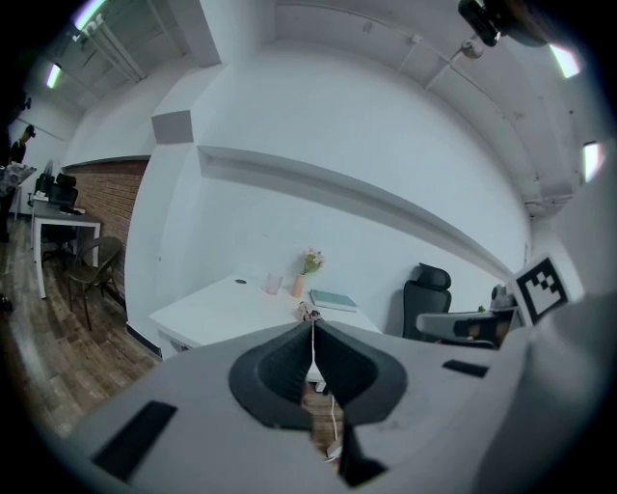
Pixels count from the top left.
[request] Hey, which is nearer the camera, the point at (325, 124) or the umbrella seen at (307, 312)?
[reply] The umbrella seen at (307, 312) is nearer.
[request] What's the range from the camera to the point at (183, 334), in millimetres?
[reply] 262 millimetres or so.
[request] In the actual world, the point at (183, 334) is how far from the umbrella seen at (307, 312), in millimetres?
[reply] Estimated: 401 millimetres.
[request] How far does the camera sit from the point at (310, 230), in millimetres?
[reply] It's roughly 894 millimetres from the lens.
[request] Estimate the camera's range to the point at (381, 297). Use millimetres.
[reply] It's about 935 millimetres away.
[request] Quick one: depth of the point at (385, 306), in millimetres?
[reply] That's 939 millimetres.
